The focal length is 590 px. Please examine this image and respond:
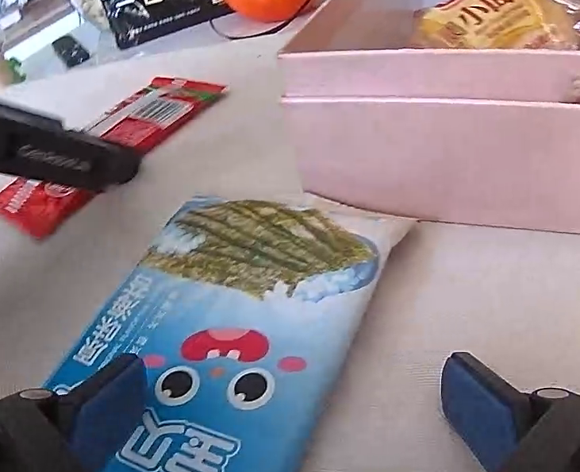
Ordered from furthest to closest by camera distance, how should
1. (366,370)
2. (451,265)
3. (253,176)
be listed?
(253,176)
(451,265)
(366,370)

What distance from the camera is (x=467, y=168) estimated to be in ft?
0.616

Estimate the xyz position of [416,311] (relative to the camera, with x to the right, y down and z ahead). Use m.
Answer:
(0.039, 0.023, 0.179)

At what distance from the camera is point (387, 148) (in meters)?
0.196

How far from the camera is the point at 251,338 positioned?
6.62 inches

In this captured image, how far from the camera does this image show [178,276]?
194 millimetres

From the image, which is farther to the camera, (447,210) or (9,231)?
(9,231)

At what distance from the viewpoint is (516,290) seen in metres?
0.175

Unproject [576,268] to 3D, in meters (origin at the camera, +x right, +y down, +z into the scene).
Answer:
(0.092, 0.011, 0.174)

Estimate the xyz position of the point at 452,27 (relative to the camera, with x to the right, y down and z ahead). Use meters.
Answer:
(0.062, -0.079, 0.209)

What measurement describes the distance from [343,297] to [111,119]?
8.31 inches

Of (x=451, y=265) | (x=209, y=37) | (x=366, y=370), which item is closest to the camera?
(x=366, y=370)

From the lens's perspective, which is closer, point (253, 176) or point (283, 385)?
point (283, 385)

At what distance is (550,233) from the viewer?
0.189m

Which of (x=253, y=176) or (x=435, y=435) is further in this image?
(x=253, y=176)

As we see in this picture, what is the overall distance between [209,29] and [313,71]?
658mm

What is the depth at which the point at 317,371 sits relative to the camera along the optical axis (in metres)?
0.155

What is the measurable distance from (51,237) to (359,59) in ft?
0.543

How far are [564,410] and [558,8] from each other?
0.556 feet

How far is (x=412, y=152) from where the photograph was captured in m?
0.192

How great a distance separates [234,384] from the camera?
0.157 meters

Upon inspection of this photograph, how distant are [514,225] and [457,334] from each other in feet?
0.165

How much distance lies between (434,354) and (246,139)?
15.8cm
